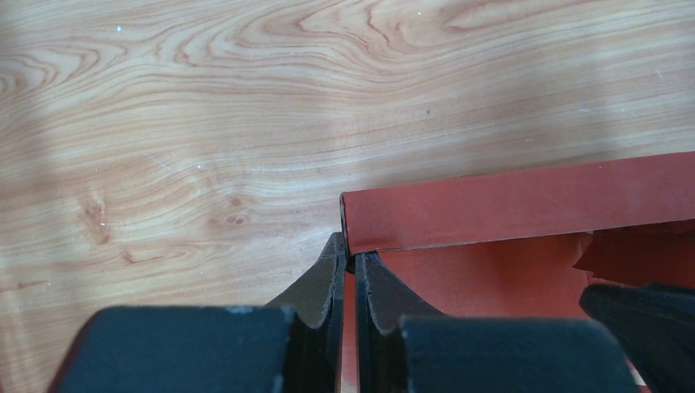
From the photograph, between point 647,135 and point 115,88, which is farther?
point 115,88

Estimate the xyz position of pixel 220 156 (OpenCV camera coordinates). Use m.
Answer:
(-0.079, -0.026, 0.209)

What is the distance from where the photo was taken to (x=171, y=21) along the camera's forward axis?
8.22 inches

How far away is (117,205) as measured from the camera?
216 millimetres

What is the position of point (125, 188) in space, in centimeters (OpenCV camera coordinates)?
(-14.0, -0.7, 21.6)

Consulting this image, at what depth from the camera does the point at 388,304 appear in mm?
78

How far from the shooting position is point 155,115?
21.2 cm

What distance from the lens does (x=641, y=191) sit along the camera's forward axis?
0.372ft

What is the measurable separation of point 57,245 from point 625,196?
0.297m

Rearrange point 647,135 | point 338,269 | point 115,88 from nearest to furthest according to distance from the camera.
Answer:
1. point 338,269
2. point 647,135
3. point 115,88

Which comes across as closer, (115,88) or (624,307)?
(624,307)

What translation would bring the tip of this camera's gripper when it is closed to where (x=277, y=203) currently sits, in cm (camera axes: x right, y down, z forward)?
(-4.3, -1.5, 5.8)

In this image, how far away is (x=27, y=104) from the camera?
21.9 centimetres

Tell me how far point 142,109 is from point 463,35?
0.633 feet

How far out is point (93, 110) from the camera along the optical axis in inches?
8.48

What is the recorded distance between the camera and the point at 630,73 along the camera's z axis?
0.187m

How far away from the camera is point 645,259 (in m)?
0.145

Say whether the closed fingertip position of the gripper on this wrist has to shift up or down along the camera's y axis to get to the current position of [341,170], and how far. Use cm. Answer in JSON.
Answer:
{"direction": "up", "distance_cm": 3.4}

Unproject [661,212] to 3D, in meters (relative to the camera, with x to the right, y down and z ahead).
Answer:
(0.098, 0.004, 0.112)

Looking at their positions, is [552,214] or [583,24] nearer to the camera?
[552,214]

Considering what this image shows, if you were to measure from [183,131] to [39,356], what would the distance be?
17.4 cm

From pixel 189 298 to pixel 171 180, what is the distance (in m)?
0.073

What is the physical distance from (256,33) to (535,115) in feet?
0.540

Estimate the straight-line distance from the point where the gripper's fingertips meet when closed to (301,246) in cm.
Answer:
6.6

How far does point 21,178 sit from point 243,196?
0.478 ft

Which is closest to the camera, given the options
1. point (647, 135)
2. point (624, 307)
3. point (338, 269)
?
point (338, 269)

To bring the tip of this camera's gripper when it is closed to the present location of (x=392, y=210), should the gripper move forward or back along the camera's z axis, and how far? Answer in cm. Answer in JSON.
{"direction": "back", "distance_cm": 2.8}
